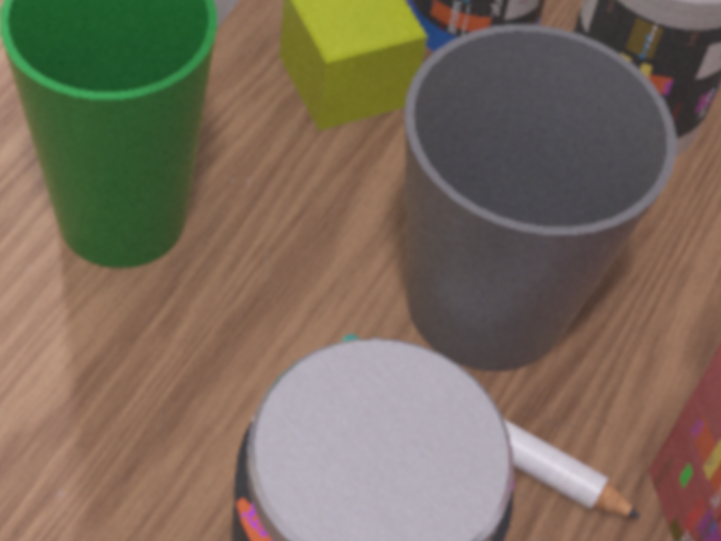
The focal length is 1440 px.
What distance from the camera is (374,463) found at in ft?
1.354

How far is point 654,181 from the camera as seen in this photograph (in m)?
0.482

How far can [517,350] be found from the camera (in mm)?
538

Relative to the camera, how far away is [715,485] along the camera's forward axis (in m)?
0.480

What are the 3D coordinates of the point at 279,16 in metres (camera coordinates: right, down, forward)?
(-0.037, -0.115, 0.650)

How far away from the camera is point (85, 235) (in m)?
0.546

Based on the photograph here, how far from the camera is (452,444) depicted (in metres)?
0.419

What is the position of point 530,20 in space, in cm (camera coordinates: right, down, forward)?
(7.5, -11.0, 63.4)

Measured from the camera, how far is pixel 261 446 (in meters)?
0.412

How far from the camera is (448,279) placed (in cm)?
50.5

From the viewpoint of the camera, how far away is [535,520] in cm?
52.1
